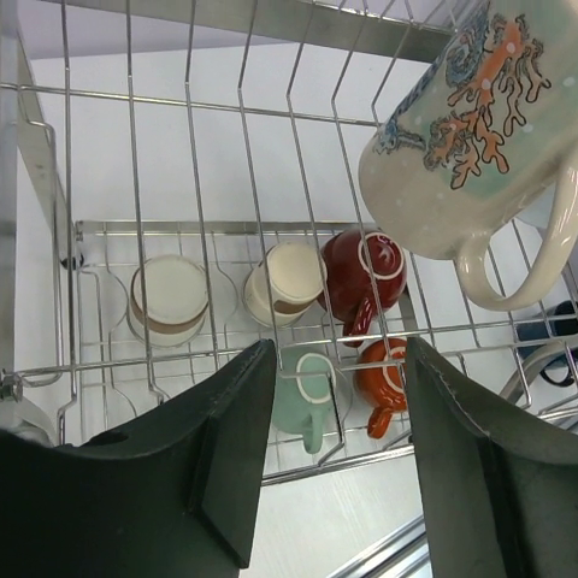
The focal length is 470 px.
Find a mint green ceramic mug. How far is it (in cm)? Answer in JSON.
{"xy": [296, 416], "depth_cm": 46.7}
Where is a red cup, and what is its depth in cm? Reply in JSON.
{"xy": [349, 279], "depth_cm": 52.3}
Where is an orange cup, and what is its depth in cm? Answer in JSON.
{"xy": [379, 384], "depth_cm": 49.5}
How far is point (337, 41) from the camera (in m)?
0.295
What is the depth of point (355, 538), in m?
0.532
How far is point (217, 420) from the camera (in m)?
0.083
